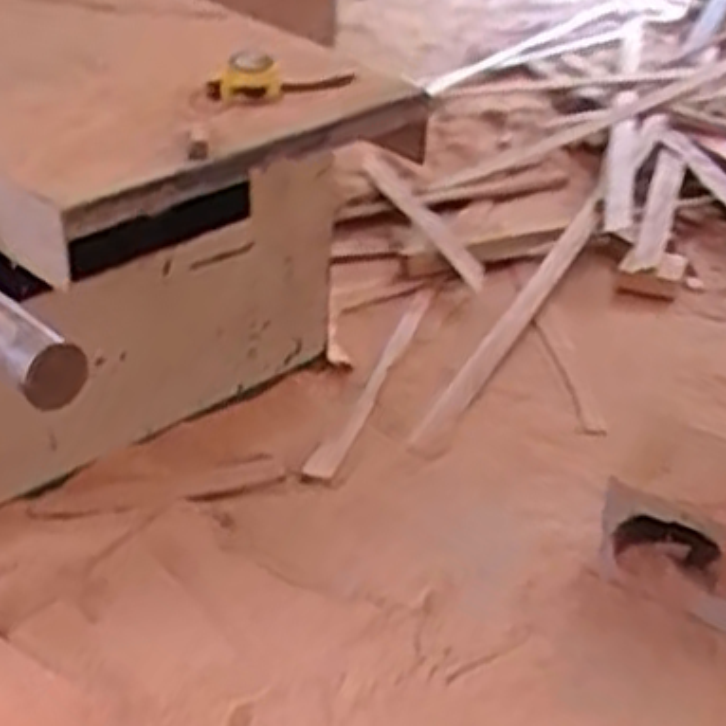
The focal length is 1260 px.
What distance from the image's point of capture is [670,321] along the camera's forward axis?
9.366 ft

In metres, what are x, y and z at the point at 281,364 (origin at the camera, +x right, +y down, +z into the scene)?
(-0.150, 0.004, 2.294)

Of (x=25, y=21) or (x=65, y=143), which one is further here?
(x=25, y=21)

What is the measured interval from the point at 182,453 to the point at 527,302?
3.017 ft

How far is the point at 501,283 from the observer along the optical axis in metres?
2.811

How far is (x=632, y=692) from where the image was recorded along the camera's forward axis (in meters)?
1.732

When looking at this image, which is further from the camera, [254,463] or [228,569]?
[254,463]

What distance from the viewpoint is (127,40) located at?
4.329ft

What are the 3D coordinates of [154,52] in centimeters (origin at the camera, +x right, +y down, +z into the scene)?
(-21.3, -31.6, 128.6)

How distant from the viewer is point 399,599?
1737 millimetres

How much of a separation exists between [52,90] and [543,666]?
3.395ft

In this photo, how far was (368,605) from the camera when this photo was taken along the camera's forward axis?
1735 mm

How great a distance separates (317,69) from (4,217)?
1.176ft

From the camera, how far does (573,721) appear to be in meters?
1.702

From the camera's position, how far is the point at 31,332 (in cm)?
84.5

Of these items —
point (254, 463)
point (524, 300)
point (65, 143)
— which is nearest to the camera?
point (65, 143)

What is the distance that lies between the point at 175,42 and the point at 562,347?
155.8cm

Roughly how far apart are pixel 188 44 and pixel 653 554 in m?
1.022

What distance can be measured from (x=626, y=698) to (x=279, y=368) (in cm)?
89.1

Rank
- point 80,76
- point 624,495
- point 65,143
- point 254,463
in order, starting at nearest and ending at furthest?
point 65,143 < point 80,76 < point 624,495 < point 254,463

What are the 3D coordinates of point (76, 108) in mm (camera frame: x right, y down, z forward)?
(-284, -252, 1247)

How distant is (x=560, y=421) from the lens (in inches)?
95.16

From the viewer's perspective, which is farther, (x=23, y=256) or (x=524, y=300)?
(x=524, y=300)
